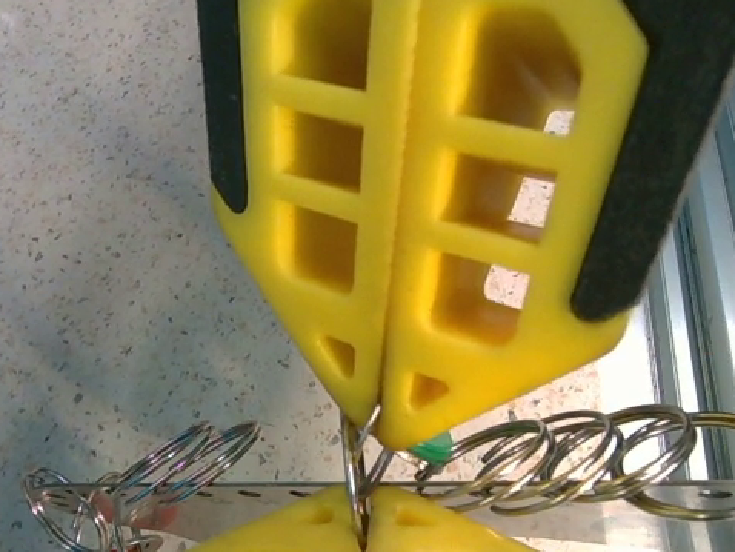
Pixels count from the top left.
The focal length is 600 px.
Depth of point (x=368, y=240) from the viewer? (in centimetres) 6.5
Quick sanity check: point (x=93, y=315) more than 57 cm out from the camera? Nope
Depth to point (x=239, y=308), please. (in centimetres) 23.3
Distance, point (x=305, y=137) to point (x=248, y=375)? (in centimetres) 16.4
Is point (x=59, y=366) more in the foreground than point (x=305, y=137)? Nope
